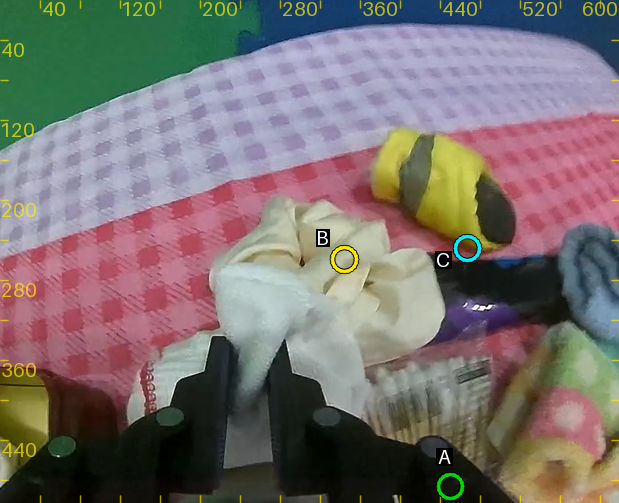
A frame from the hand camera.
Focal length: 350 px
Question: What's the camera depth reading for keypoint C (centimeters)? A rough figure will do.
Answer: 19 centimeters

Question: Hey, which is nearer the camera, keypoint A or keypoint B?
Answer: keypoint A

